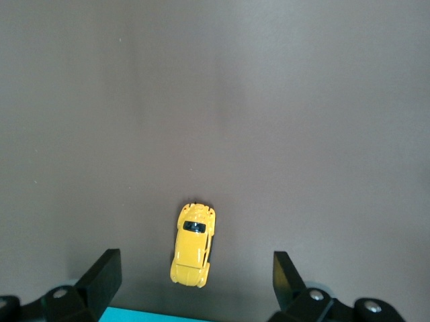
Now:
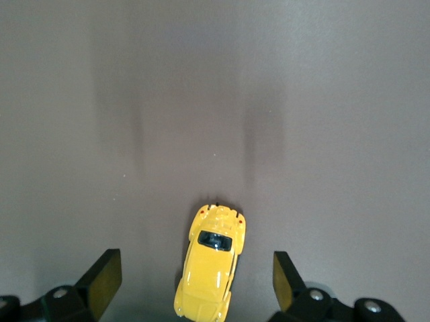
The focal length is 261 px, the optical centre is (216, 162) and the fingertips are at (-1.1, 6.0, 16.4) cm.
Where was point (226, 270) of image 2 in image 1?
[203, 246]
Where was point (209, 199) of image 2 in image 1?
[189, 199]
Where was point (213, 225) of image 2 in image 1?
[193, 217]
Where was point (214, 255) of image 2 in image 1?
[195, 237]
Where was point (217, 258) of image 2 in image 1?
[197, 239]
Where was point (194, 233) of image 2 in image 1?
[180, 223]
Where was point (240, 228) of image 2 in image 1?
[211, 217]
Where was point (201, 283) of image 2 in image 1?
[188, 257]
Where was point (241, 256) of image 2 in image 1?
[214, 237]
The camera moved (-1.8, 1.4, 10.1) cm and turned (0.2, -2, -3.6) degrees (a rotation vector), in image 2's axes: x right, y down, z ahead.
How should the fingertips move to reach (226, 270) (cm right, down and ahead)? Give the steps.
Same point in image 1: (203, 246)
Lens distortion: small
Without the rotation = (203, 246) rotated by (-0.2, 2, 3.6) degrees = (207, 246)
Disparity in y = 246 - 270 = -24 px
Pixels from centre = 246 - 162 = 84 px
Depth = (focal length × move down - pixels from centre × move ahead) / disparity = (261 × 1.4 - 84 × 10.1) / (-24) = (365.4 - 848.4) / (-24) = -483 / (-24) = 20.1 cm
Right of the camera = (x - centre x) × depth / focal length = (226 - 216) × 20.1 / 261 = 0.8 cm
Down from the camera = (y - centre y) × depth / focal length = (270 - 162) × 20.1 / 261 = 8.3 cm
Offset = (right, down, depth) - fingertips = (0.8, 8.3, 20.1) - (-1.1, 6.0, 16.4) = (1.9, 2.3, 3.7) cm
Between the fingers? no
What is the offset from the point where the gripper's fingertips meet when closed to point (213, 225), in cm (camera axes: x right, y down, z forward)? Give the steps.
Same point in image 1: (193, 217)
Lens distortion: small
Without the rotation = (193, 217) rotated by (-0.2, 2, 3.6) degrees = (199, 217)
Disparity in x = 199 - 213 = -14 px
Pixels from centre = 199 - 216 = -17 px
Depth = (focal length × move right - pixels from centre × move ahead) / disparity = (261 × (-1.8) - (-17) × 10.1) / (-14) = (-469.8 - (-171.7)) / (-14) = -298.1 / (-14) = 21.3 cm
Right of the camera = (x - centre x) × depth / focal length = (213 - 216) × 21.3 / 261 = -0.2 cm
Down from the camera = (y - centre y) × depth / focal length = (225 - 162) × 21.3 / 261 = 5.1 cm
Offset = (right, down, depth) - fingertips = (-0.2, 5.1, 21.3) - (-1.1, 6.0, 16.4) = (0.9, -0.9, 4.9) cm
Between the fingers? no
